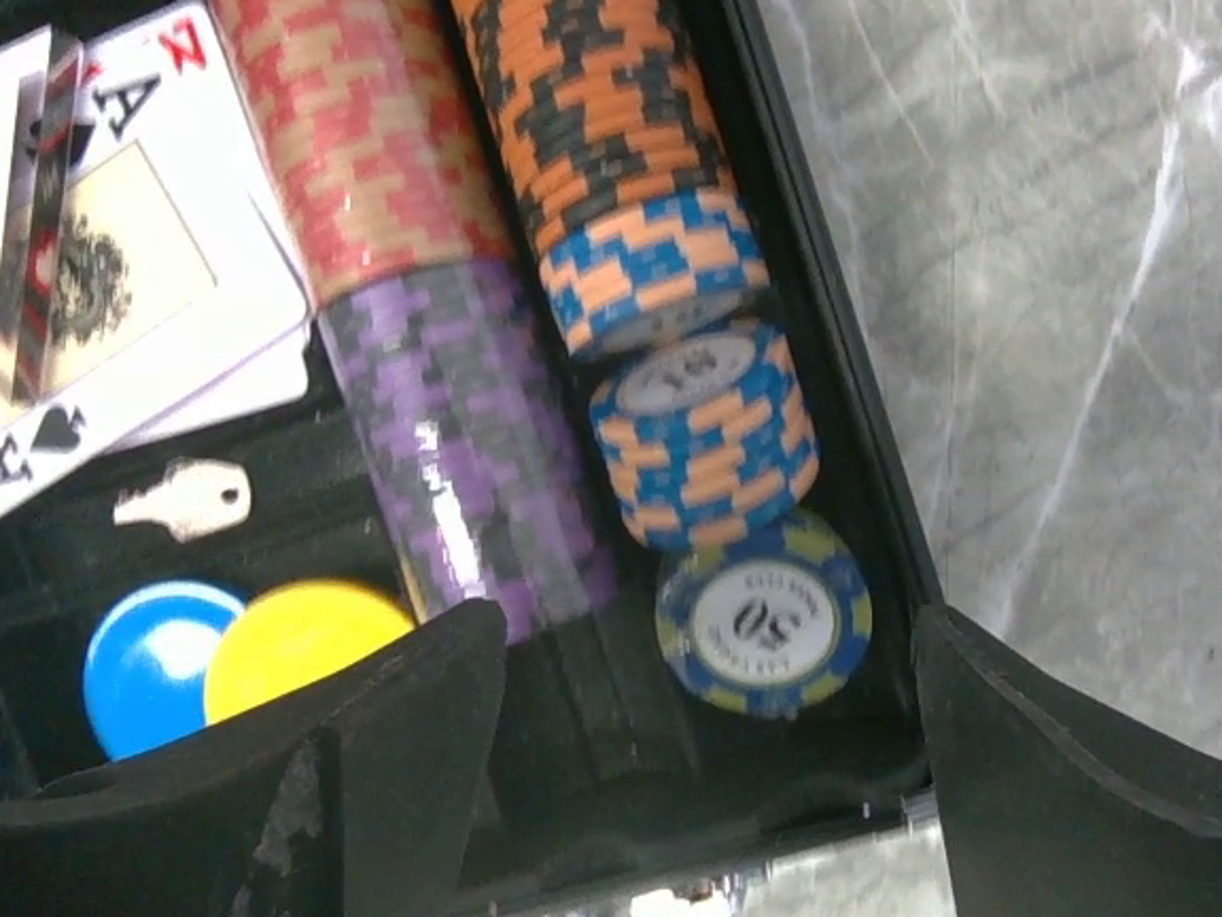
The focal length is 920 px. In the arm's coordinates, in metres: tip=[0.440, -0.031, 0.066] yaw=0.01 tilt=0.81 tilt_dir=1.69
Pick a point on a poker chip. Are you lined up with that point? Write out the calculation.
Poker chip: pixel (764, 606)
Where the gripper would land, going straight down: (721, 599)
Error right in the image ≈ 0.008 m
Error up in the image ≈ -0.001 m
Image right, in the arm's axes = (cos(yaw), sin(yaw)) = (cos(0.01), sin(0.01)) = (1.000, 0.010)
Image up, in the arm's axes = (-sin(yaw), cos(yaw)) = (-0.010, 1.000)
Move = error right × image right + error up × image up = 0.008 × (1.000, 0.010) + (-0.001) × (-0.010, 1.000) = (0.008, -0.001) m
Goal = tip + move = (0.440, -0.031) + (0.008, -0.001) = (0.448, -0.032) m
Distance to move = √(0.008² + (-0.001)²) = 0.008 m
Lined up (within 0.02 m)? 0.008 < 0.02, so yes
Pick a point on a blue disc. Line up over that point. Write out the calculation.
Blue disc: pixel (151, 646)
Where the gripper would land, going straight down: (721, 599)
Error right in the image ≈ -0.130 m
Error up in the image ≈ -0.016 m
Image right, in the arm's axes = (cos(yaw), sin(yaw)) = (cos(0.01), sin(0.01)) = (1.000, 0.010)
Image up, in the arm's axes = (-sin(yaw), cos(yaw)) = (-0.010, 1.000)
Move = error right × image right + error up × image up = -0.130 × (1.000, 0.010) + (-0.016) × (-0.010, 1.000) = (-0.130, -0.017) m
Goal = tip + move = (0.440, -0.031) + (-0.130, -0.017) = (0.310, -0.048) m
Distance to move = √((-0.130)² + (-0.017)²) = 0.131 m
Lined up before moving (within 0.02 m)? 0.131 ≥ 0.02, so no
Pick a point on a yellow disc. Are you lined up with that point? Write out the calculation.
Yellow disc: pixel (315, 625)
Where the gripper would land, going straight down: (721, 599)
Error right in the image ≈ -0.087 m
Error up in the image ≈ -0.009 m
Image right, in the arm's axes = (cos(yaw), sin(yaw)) = (cos(0.01), sin(0.01)) = (1.000, 0.010)
Image up, in the arm's axes = (-sin(yaw), cos(yaw)) = (-0.010, 1.000)
Move = error right × image right + error up × image up = -0.087 × (1.000, 0.010) + (-0.009) × (-0.010, 1.000) = (-0.087, -0.010) m
Goal = tip + move = (0.440, -0.031) + (-0.087, -0.010) = (0.353, -0.041) m
Distance to move = √((-0.087)² + (-0.010)²) = 0.088 m
Lined up (within 0.02 m)? 0.088 ≥ 0.02, so no
